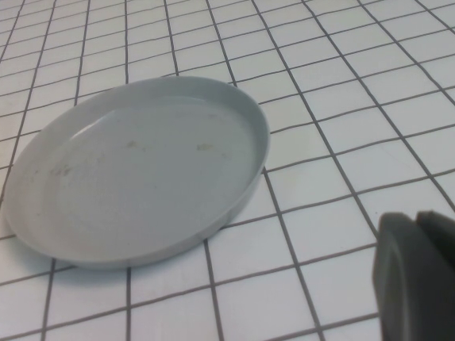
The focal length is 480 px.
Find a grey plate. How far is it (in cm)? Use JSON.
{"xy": [141, 170], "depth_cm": 35.5}
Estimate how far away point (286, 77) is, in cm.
41.7
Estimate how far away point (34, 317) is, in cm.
28.1
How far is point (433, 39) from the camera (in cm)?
41.8
